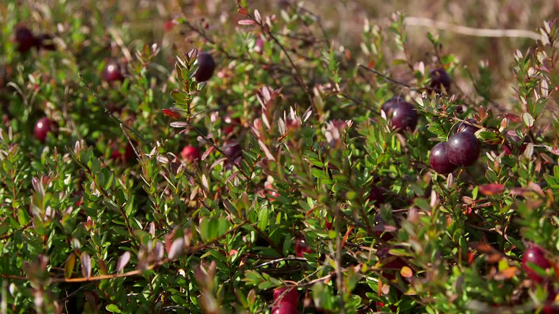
> Quick one: is the ripe cranberry near (535, 260) under 4 cm wide? Answer yes or no.
Yes.
